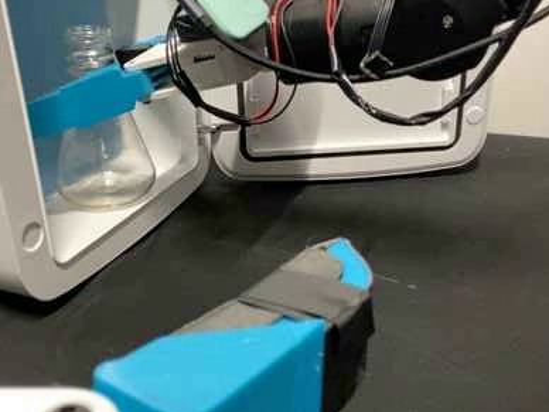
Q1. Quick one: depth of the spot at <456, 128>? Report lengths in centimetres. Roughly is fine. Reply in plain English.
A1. In this image, the depth of the spot at <456, 128> is roughly 60 centimetres.

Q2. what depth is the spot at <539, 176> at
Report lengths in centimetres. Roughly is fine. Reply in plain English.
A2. The spot at <539, 176> sits 60 centimetres from the camera.

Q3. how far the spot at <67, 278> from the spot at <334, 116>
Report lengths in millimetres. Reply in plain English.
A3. distance from the spot at <67, 278> to the spot at <334, 116> is roughly 287 millimetres

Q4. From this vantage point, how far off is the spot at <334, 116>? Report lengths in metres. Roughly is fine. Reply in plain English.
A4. The spot at <334, 116> is at a depth of 0.58 metres.

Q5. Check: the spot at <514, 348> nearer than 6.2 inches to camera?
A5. no

